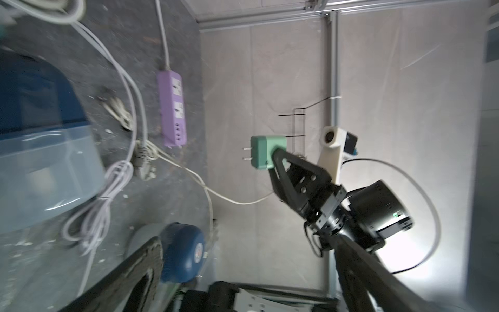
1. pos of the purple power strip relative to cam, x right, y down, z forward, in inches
[-6.8, -4.9, 15.1]
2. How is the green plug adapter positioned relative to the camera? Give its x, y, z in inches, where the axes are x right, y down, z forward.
[0.8, -0.3, 8.8]
